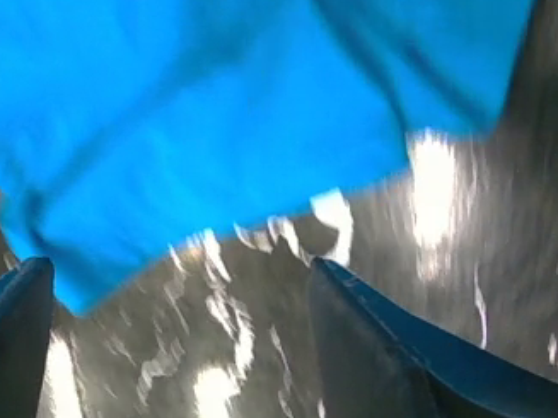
Prompt: Depth to the sleeve near [94, 26], please. A rough figure will do.
Response: 24 cm

Prompt: Quick one: depth of point [337, 301]? A rough figure will do.
Response: 13 cm

Prompt: Estimate the camera's range to point [205, 410]. A rough figure will do.
Response: 31 cm

Prompt: Figure out whether point [483, 383] or point [502, 316] is nearer the camera.
Response: point [483, 383]

Prompt: I need to know which is nearer the camera, point [17, 268] or point [377, 91].
Response: point [17, 268]

Prompt: camera to point [355, 369] distance pls
A rough figure will do.
Response: 11 cm

Prompt: How long would a straight line from point [337, 301] to the sleeve near [94, 26] be? A rough figure will do.
Response: 16 cm

